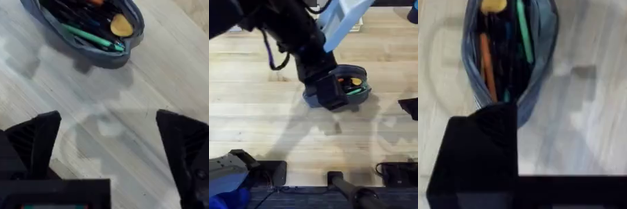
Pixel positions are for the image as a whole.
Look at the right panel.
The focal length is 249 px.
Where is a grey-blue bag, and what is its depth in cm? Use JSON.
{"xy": [540, 24], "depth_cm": 33.7}
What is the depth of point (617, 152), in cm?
42.3
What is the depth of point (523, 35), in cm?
35.8
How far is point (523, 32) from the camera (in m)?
0.358
